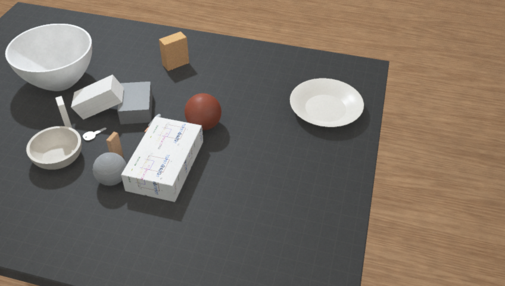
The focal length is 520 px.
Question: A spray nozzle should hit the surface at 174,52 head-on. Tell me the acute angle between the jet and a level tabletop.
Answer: 0°.

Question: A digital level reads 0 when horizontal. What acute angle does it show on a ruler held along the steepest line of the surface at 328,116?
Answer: 0°.

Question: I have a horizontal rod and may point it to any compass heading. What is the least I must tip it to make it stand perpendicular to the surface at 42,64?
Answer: 40°.

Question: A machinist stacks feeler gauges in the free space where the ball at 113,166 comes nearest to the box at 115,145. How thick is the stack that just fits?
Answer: 0.005 meters.

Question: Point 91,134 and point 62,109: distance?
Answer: 0.074 meters.

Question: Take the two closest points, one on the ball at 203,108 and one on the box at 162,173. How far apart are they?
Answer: 0.009 meters.

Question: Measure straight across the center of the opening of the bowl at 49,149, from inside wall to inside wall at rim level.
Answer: 0.083 meters.

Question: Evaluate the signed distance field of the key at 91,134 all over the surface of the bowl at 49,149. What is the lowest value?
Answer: 0.019 meters.

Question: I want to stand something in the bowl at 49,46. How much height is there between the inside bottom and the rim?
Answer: 0.082 meters.

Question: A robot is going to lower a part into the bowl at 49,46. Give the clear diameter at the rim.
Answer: 0.159 meters.

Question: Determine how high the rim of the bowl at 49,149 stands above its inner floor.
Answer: 0.030 meters.

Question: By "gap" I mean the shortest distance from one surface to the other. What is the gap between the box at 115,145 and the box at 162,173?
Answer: 0.036 meters.

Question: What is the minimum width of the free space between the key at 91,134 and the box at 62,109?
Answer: 0.021 meters.

